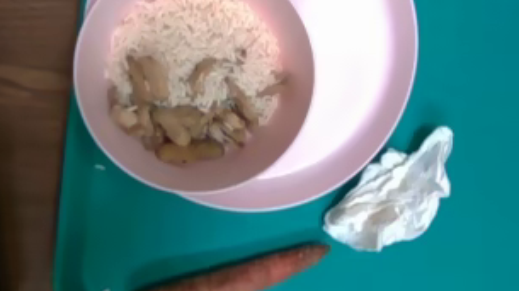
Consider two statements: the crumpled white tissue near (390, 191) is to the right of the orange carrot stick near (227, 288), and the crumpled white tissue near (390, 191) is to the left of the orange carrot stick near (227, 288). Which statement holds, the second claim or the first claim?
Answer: The first claim
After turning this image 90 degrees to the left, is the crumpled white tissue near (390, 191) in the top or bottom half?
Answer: Top
